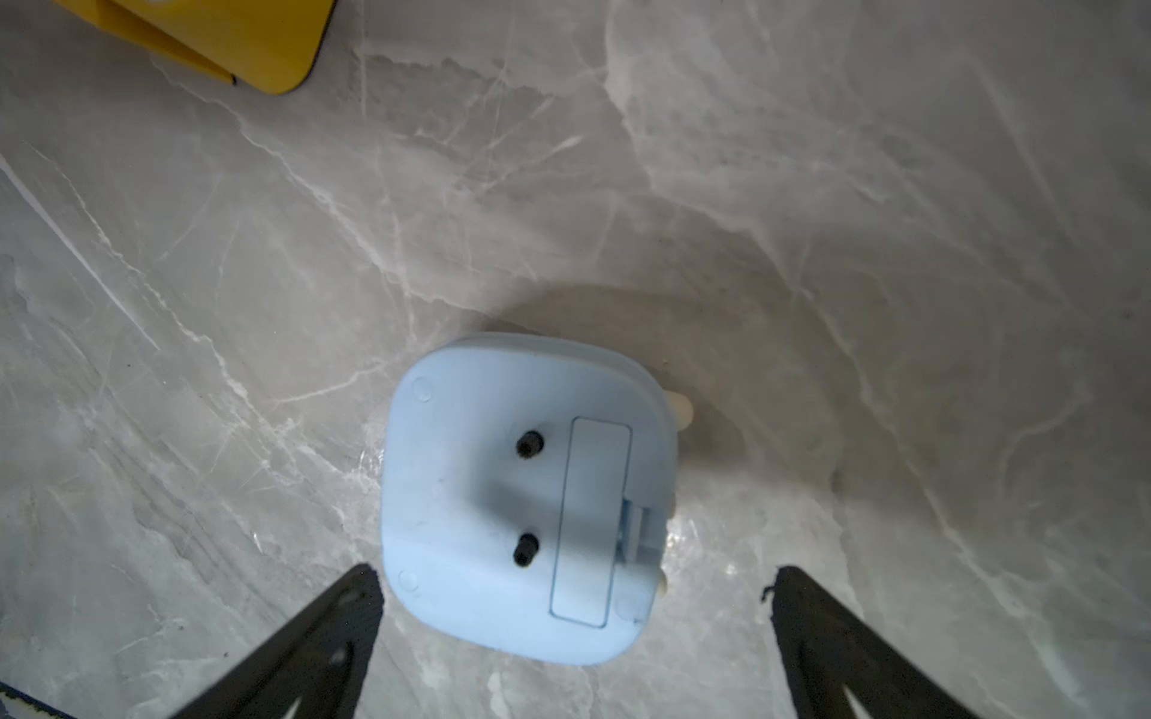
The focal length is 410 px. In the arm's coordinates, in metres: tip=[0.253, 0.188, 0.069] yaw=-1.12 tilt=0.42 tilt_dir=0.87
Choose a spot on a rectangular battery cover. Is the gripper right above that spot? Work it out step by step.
Rectangular battery cover: at (601, 440)
Where the gripper would land: (589, 540)
Offset right in the picture ≈ 0.003 m
Offset up in the picture ≈ 0.027 m
Picture right, in the arm's axes = (cos(yaw), sin(yaw)) = (cos(-1.12), sin(-1.12)) = (0.436, -0.900)
Picture up, in the arm's axes = (-sin(yaw), cos(yaw)) = (0.900, 0.436)
Move = offset right · picture right + offset up · picture up = 0.003 · (0.436, -0.900) + 0.027 · (0.900, 0.436) = (0.026, 0.009) m
Target = tip + move = (0.253, 0.188) + (0.026, 0.009) = (0.279, 0.197) m
Length of the move = √(0.026² + 0.009²) = 0.028 m
Lined up (within 0.02 m)? 0.028 ≥ 0.02, so no
